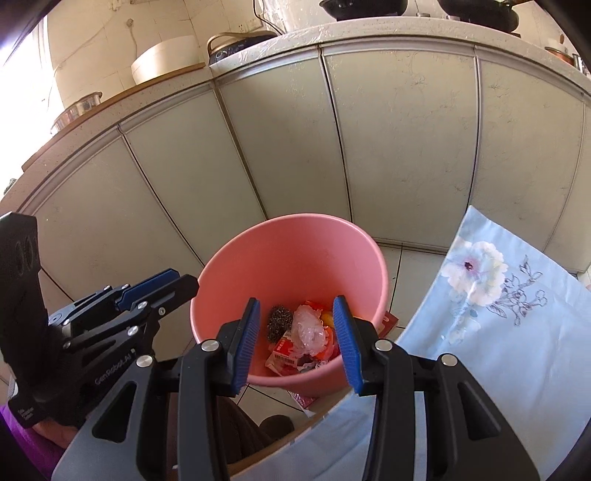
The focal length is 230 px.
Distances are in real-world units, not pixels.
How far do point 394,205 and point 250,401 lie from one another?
29.77 inches

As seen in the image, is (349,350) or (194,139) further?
(194,139)

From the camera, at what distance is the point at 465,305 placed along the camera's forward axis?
16.5 centimetres

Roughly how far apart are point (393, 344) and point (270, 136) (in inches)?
28.74

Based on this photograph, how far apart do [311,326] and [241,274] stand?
0.403 feet

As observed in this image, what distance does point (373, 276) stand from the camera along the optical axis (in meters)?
0.233

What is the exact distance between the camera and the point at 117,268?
1.437 feet

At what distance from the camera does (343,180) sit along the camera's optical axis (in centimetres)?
69.4

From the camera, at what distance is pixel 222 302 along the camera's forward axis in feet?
0.944

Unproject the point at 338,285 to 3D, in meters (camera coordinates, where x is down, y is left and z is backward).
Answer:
(0.064, -0.066, -0.348)

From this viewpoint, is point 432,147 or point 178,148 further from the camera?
point 178,148

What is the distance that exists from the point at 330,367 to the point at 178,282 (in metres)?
0.129

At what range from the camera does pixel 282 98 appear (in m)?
0.566

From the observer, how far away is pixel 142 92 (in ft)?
1.249

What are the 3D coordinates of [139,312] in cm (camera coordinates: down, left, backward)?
(4.0, 9.2, -10.6)

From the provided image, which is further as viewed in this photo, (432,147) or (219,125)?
(219,125)

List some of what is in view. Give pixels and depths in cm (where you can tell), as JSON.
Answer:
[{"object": "grey steel-wool scrubber", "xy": [279, 322], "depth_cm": 36.1}, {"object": "red printed carton", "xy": [284, 353], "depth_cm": 30.7}, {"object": "crumpled clear plastic wrap", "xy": [308, 328]}, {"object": "pale blue flowered cloth", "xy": [499, 315]}]

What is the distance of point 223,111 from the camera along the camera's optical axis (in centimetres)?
65.9
